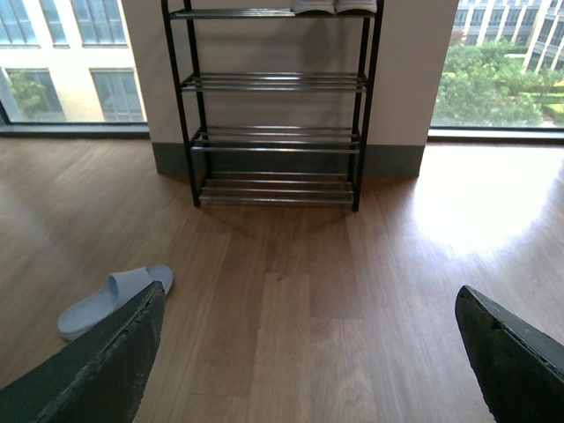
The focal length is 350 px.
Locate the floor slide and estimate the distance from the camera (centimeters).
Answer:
(110, 300), 75.6 centimeters

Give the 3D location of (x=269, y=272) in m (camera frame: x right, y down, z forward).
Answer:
(-0.032, 0.138, 0.851)

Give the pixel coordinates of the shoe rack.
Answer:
[274, 83]

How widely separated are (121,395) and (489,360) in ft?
0.28

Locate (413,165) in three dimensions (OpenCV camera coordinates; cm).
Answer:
(48.1, -18.5, 128.1)

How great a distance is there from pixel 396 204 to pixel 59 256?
3.221ft

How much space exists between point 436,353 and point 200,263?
0.56 meters

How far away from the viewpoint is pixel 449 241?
95.1 centimetres

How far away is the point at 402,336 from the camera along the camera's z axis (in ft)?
2.25

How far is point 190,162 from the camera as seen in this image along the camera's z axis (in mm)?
1102

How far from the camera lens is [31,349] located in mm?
669

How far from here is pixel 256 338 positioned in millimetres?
687

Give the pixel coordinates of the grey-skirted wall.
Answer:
[397, 159]

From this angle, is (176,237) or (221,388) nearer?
(221,388)

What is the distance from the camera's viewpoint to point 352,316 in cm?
73.1

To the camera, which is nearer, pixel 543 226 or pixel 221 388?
pixel 221 388

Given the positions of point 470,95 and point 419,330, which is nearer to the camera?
point 419,330

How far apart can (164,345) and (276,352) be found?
0.710 ft

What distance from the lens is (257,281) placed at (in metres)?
0.82

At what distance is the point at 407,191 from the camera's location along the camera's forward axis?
1.19m
